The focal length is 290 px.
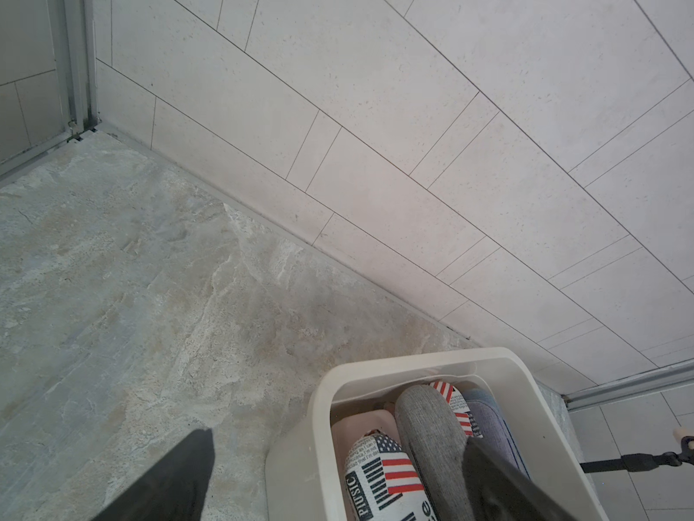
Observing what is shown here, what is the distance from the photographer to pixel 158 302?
1.109ft

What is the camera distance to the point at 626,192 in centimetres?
42.1

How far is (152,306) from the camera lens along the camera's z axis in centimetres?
33.2

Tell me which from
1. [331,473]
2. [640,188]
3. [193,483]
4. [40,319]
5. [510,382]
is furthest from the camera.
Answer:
[640,188]

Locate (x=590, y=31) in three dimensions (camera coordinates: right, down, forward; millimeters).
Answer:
(254, -223, 321)

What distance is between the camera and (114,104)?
0.439 metres

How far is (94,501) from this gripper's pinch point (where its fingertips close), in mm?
279

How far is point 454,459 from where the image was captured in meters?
0.241

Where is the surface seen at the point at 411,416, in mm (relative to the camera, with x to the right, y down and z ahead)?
(57, 131, 256)

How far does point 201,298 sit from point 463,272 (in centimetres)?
45.1

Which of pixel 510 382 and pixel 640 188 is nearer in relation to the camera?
pixel 510 382

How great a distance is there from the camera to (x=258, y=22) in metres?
0.354

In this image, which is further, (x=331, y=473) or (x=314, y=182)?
(x=314, y=182)

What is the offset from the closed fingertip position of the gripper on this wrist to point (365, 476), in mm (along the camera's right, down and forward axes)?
(16, 103, 126)

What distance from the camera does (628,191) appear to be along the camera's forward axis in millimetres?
419

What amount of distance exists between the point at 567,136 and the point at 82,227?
1.993 ft

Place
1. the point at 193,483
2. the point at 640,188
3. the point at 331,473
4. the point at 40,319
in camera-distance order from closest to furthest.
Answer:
the point at 193,483 < the point at 331,473 < the point at 40,319 < the point at 640,188

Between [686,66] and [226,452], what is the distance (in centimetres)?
61.9

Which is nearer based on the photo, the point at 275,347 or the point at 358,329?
the point at 275,347

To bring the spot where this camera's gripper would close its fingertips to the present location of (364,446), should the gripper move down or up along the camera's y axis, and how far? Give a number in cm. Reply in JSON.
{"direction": "down", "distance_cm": 9.0}

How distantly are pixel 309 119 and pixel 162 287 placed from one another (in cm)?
28.3

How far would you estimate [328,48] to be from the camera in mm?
360

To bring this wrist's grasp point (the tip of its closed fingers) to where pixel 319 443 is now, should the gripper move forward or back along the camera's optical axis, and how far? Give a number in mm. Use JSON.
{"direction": "forward", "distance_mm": 102}

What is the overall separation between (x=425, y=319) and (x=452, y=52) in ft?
1.371

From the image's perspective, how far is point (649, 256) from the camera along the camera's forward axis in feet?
1.559

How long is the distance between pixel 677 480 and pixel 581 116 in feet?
2.504

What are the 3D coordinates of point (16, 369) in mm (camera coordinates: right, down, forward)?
(-290, 89, 245)
